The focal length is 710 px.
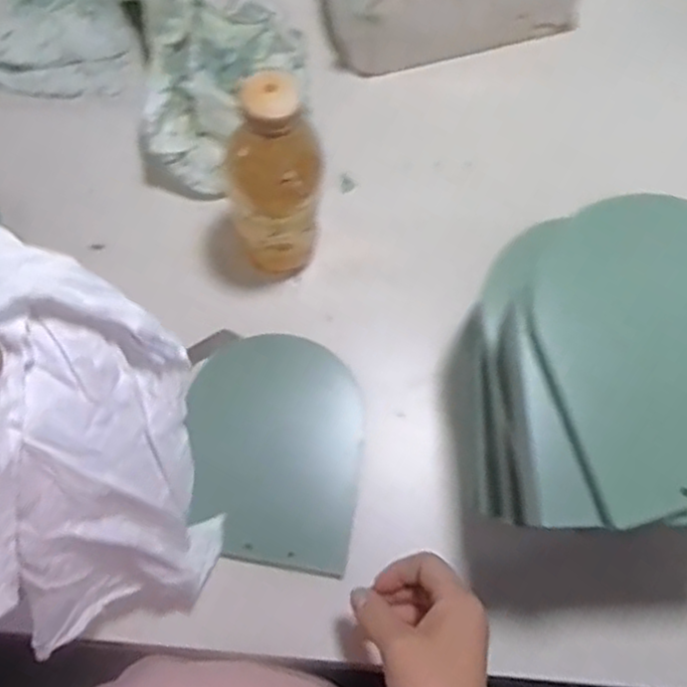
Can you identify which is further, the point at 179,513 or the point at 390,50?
the point at 390,50

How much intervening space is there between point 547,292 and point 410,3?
32.4 centimetres

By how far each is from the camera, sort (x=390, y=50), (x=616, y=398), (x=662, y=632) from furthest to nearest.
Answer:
(x=390, y=50) → (x=662, y=632) → (x=616, y=398)

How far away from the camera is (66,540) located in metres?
0.393

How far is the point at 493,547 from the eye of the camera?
0.582 meters

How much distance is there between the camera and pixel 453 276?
61.9 centimetres

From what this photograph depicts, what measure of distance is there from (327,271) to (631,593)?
1.148ft

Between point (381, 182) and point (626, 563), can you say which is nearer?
point (626, 563)

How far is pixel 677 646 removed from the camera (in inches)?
21.55

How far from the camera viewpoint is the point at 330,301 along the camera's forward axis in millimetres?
613

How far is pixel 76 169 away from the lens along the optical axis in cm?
63.3

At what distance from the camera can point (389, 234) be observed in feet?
2.078

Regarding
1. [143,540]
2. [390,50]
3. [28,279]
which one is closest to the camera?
[28,279]

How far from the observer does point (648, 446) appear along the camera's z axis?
0.383 m

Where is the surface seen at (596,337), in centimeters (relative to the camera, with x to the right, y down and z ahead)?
(13.9, -0.4, 39.8)

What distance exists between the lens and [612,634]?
55.5 cm

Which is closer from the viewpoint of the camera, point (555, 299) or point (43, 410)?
point (43, 410)

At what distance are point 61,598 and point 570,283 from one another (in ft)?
1.138

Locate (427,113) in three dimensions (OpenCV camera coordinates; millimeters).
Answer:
(79, -219, 668)

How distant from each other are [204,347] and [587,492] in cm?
33.0

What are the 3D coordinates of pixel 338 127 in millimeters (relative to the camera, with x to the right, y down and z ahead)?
(-5, -201, 651)

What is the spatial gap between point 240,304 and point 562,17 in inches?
16.19

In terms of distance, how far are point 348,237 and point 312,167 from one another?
0.508 feet
